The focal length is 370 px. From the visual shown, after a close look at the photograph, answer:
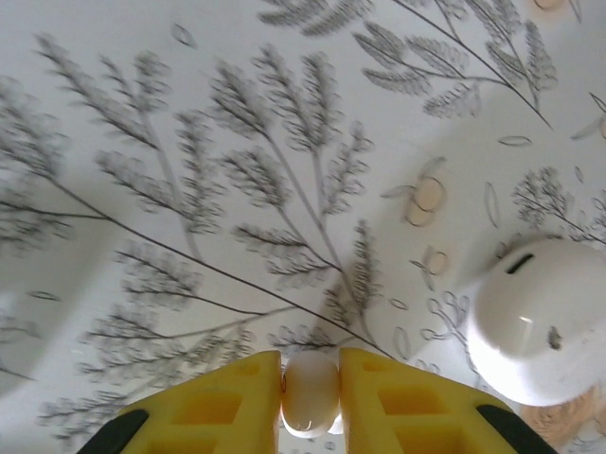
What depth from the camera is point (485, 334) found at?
102 millimetres

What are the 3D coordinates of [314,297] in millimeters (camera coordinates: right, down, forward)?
(2, 18, 96)

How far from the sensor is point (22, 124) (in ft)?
0.223

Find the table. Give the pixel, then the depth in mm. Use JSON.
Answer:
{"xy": [189, 142], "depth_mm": 77}

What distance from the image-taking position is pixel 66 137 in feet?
0.232

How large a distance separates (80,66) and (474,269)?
11.0cm

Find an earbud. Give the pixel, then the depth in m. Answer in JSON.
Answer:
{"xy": [311, 390], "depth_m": 0.090}

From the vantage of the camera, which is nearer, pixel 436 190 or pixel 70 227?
pixel 70 227

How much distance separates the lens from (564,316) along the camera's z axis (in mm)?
95

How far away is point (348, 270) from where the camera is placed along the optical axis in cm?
9.7

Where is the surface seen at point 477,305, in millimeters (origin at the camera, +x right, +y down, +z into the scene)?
(49, 22, 105)

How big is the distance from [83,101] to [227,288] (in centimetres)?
4.9

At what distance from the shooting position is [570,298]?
9.4 centimetres

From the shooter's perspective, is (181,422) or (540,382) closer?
(181,422)

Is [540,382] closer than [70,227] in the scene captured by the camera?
No

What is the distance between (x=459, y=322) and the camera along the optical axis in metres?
0.113

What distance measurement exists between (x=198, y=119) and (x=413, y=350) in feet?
0.286

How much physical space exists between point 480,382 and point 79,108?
137 millimetres

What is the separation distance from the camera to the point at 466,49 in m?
0.091
